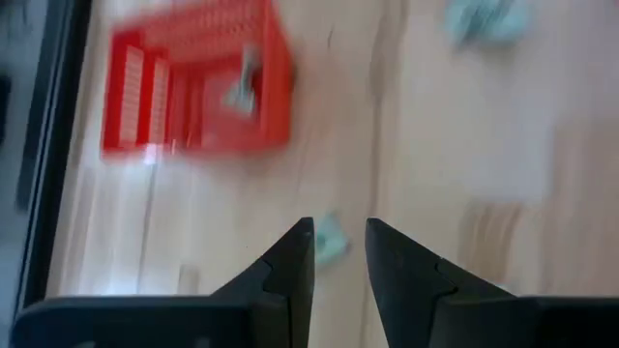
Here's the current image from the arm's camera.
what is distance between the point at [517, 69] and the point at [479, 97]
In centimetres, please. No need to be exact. I get 3cm.
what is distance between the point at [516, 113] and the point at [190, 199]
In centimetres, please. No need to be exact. I get 25cm.
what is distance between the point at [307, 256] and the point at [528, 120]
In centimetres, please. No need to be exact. I get 18cm.
